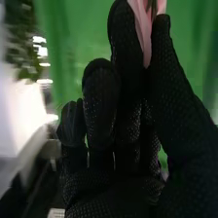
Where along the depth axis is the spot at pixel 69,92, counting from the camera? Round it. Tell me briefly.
127 centimetres.
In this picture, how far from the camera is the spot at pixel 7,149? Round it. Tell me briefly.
266 centimetres from the camera.
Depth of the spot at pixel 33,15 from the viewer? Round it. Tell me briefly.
About 250 centimetres.
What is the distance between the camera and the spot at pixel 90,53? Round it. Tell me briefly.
116 centimetres.
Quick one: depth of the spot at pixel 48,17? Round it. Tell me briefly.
109 centimetres from the camera.
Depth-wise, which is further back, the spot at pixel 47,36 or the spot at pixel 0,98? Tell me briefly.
The spot at pixel 0,98, it's more distant.
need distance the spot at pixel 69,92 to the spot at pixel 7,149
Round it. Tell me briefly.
That's roughly 255 centimetres.
